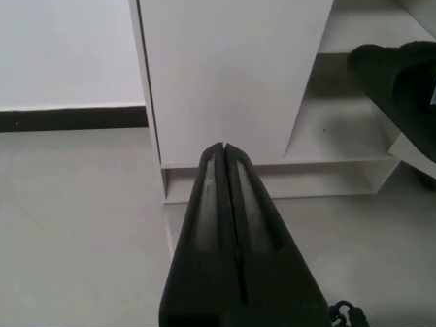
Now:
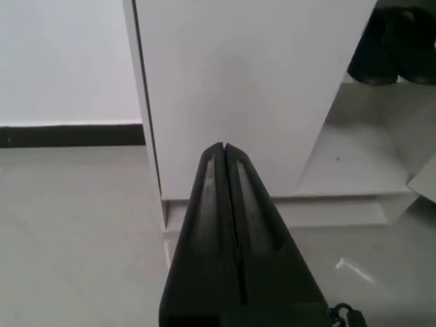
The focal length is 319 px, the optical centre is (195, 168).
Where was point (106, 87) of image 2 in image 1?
[108, 70]
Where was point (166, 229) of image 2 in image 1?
[166, 200]
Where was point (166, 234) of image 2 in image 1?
[166, 205]
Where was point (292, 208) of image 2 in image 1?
[281, 176]
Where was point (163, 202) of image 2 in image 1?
[163, 171]
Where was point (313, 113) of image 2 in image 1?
[295, 78]
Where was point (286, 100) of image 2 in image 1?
[271, 66]
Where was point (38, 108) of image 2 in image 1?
[44, 91]
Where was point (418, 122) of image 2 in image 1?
hidden
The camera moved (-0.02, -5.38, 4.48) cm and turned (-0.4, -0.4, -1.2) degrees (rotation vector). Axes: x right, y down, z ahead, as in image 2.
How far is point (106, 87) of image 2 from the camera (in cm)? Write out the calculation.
In image 1: (108, 70)
Lens distortion: small
Corrected for the turn = (108, 70) rotated by (0.4, 0.4, 1.2) degrees = (112, 66)
Shift in y = 66 - 87 = -21 px
Pixels from centre = 66 - 168 = -102 px
Depth = (focal length · move down - pixels from centre · move ahead) / shift = (319 · (-5.38) - (-102) · 4.48) / (-21) = (-1716.22 - (-456.96)) / (-21) = -1259.26 / (-21) = 60.0 cm
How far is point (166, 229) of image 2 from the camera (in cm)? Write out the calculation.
In image 1: (166, 200)
Lens distortion: small
Corrected for the turn = (166, 200) rotated by (0.4, 0.4, 1.2) degrees = (168, 197)
Shift in y = 197 - 229 = -32 px
Pixels from centre = 197 - 168 = 29 px
Depth = (focal length · move down - pixels from centre · move ahead) / shift = (319 · (-5.38) - 29 · 4.48) / (-32) = (-1716.22 - 129.92) / (-32) = -1846.14 / (-32) = 57.7 cm
